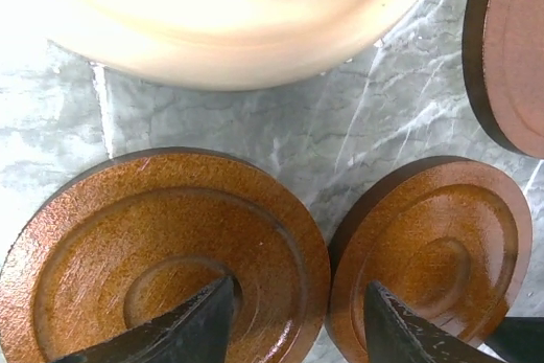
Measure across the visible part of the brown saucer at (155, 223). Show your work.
True size ≈ 10.5 cm
Opposite edges: (20, 234), (323, 316)
Size in the image = sqrt((323 - 20)^2 + (316 - 234)^2) = 314 px
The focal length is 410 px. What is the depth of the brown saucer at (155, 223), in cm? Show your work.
Distance = focal length * true size / size in the image = 410 * 10.5 / 314 = 13.7 cm
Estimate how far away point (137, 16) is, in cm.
10.9
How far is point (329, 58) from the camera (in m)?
0.124
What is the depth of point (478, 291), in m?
0.199
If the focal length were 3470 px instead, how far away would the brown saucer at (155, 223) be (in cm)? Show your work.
Distance = focal length * true size / size in the image = 3470 * 10.5 / 314 = 116.0 cm
